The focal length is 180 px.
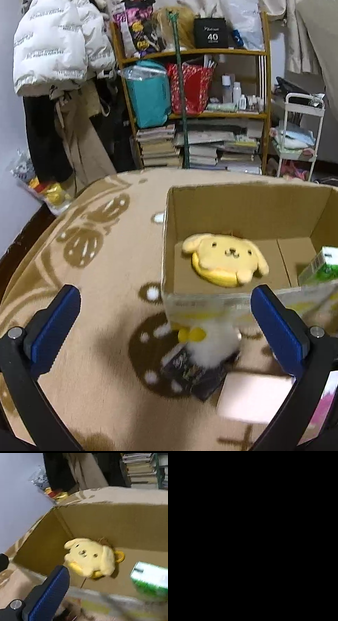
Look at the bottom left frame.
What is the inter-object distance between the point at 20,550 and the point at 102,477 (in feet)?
3.28

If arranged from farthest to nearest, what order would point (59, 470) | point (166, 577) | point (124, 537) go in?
point (59, 470), point (124, 537), point (166, 577)

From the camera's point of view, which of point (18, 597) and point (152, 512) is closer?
point (152, 512)

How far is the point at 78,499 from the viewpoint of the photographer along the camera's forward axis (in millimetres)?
634

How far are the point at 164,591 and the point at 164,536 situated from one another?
11.2cm

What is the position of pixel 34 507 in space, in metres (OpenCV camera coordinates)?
(-0.407, -0.220, 1.358)

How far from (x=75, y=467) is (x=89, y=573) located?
40.00 inches

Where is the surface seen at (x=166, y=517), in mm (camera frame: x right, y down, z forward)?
(119, -28, 232)

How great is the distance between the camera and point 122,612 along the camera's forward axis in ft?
0.67

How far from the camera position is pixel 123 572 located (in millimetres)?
304

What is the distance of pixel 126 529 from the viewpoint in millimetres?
295

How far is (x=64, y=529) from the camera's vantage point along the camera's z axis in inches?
14.87

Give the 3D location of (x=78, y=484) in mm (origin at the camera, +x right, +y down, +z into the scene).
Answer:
(-47, -368, 1234)

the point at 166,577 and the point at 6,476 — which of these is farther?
the point at 6,476

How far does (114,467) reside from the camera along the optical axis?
3.823 ft

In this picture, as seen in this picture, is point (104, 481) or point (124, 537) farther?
point (104, 481)

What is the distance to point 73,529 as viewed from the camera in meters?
0.38

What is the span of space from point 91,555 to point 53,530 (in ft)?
0.32

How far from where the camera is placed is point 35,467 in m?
1.26

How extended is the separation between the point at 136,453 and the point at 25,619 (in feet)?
3.58

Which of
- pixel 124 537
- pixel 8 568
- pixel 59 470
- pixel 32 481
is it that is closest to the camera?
pixel 124 537

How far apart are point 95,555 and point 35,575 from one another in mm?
112

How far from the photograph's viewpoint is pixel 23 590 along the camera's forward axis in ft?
1.26
